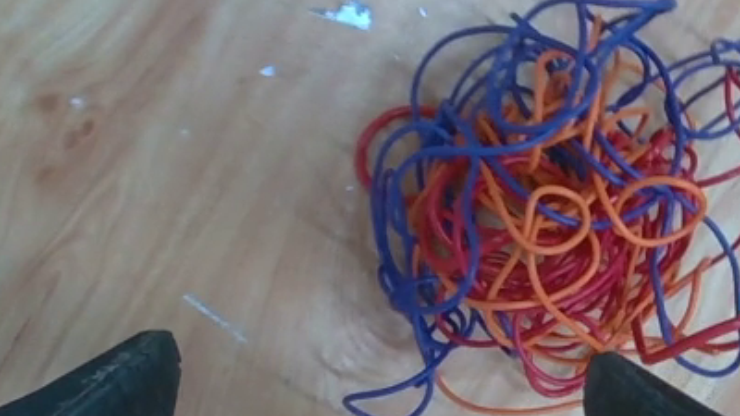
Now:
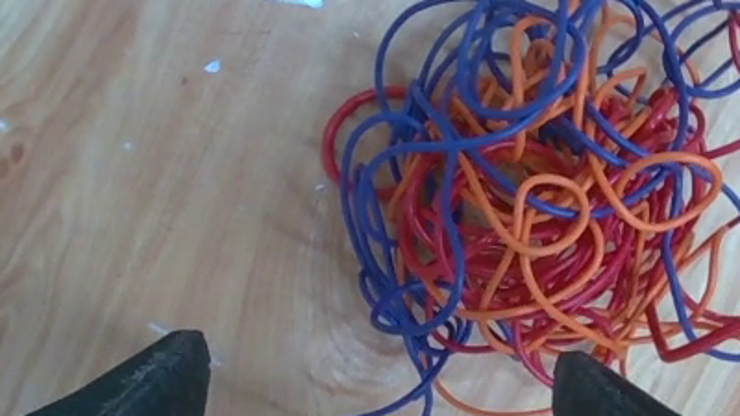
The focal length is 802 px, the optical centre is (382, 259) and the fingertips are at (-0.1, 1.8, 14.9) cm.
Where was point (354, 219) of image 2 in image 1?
[379, 216]
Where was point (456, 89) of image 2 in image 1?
[481, 111]
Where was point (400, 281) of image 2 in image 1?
[415, 276]
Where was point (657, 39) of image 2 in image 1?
[661, 88]
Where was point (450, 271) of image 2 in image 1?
[464, 264]
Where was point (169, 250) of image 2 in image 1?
[210, 229]
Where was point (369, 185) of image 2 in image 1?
[395, 188]
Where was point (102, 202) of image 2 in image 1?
[156, 179]
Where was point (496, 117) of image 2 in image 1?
[516, 131]
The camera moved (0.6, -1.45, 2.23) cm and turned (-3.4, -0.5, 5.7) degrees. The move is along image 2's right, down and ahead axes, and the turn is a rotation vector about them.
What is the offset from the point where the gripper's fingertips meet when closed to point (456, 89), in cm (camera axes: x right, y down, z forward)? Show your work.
Same point in image 1: (481, 111)
Lens distortion: small
With the camera's turn undone = (481, 111) rotated by (3.4, 0.5, -5.7) degrees = (472, 51)
Disparity in y = 51 - 89 = -38 px
Pixels from centre = 51 - 259 = -208 px
Depth = (focal length * move down - pixels from centre * move ahead) / disparity = (802 * (-1.45) - (-208) * 2.23) / (-38) = (-1162.9 - (-463.84)) / (-38) = -699.06 / (-38) = 18.4 cm
Right of the camera = (x - centre x) * depth / focal length = (456 - 382) * 18.4 / 802 = 1.7 cm
Down from the camera = (y - centre y) * depth / focal length = (89 - 259) * 18.4 / 802 = -3.9 cm
From the fingertips = (right, down, depth) - fingertips = (1.7, -3.9, 18.4) - (-0.1, 1.8, 14.9) = (1.8, -5.7, 3.5) cm
Between the fingers? no
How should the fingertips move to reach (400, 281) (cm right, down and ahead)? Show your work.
Same point in image 1: (415, 276)
Lens distortion: small
With the camera's turn undone = (415, 276) rotated by (3.4, 0.5, -5.7) degrees = (421, 225)
Disparity in y = 225 - 281 = -56 px
Pixels from centre = 225 - 259 = -34 px
Depth = (focal length * move down - pixels from centre * move ahead) / disparity = (802 * (-1.45) - (-34) * 2.23) / (-56) = (-1162.9 - (-75.82)) / (-56) = -1087.08 / (-56) = 19.4 cm
Right of the camera = (x - centre x) * depth / focal length = (400 - 382) * 19.4 / 802 = 0.4 cm
Down from the camera = (y - centre y) * depth / focal length = (281 - 259) * 19.4 / 802 = 0.5 cm
From the fingertips = (right, down, depth) - fingertips = (0.4, 0.5, 19.4) - (-0.1, 1.8, 14.9) = (0.5, -1.3, 4.5) cm
Between the fingers? no
